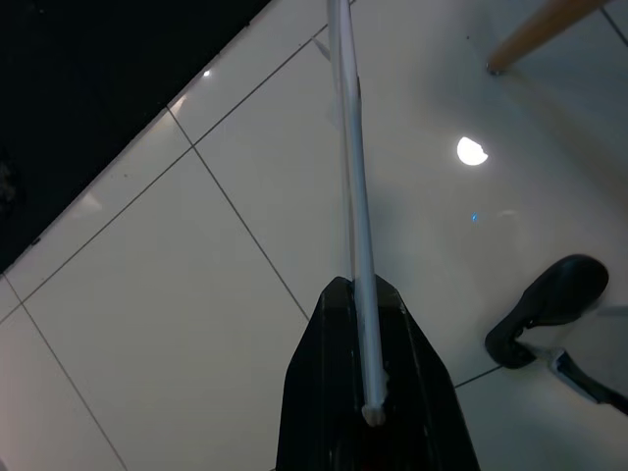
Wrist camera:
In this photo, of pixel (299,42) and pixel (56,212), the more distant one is pixel (56,212).
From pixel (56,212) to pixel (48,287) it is 163 millimetres.
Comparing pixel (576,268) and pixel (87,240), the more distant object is pixel (87,240).
